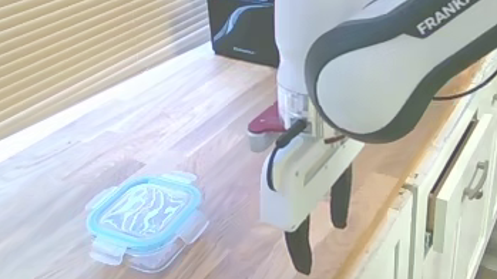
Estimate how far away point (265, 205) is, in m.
0.545
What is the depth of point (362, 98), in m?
0.411
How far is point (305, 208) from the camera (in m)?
0.565
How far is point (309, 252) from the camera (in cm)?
61.6
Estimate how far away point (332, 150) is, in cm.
60.4
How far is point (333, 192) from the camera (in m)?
0.683
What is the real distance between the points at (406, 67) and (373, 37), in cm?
3.1
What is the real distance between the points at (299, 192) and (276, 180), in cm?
3.2
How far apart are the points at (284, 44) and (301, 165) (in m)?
0.116
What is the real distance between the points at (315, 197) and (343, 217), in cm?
12.4
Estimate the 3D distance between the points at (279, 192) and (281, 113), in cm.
8.6
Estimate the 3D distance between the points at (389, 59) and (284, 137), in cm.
16.8
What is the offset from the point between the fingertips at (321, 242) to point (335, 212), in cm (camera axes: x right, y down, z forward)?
1.9, -3.0, 2.5
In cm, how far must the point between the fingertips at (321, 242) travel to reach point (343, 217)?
4.3
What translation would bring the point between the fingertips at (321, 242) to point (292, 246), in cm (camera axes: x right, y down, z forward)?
-3.3, -1.0, -5.1
